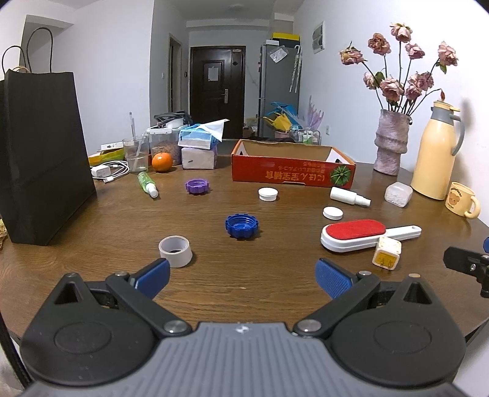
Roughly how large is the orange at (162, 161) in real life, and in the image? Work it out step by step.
Physical size ~ 5.9 cm
Edges: (162, 152), (162, 172)
Apparent size = 172 - 152 = 20 px
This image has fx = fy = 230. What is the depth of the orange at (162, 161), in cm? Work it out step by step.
Depth = focal length * physical size / apparent size = 230 * 5.9 / 20 = 67.8 cm
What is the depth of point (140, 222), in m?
0.399
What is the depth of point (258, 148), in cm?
77.1
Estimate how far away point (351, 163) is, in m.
0.563
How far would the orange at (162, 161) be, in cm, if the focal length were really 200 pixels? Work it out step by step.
Depth = focal length * physical size / apparent size = 200 * 5.9 / 20 = 59.0 cm
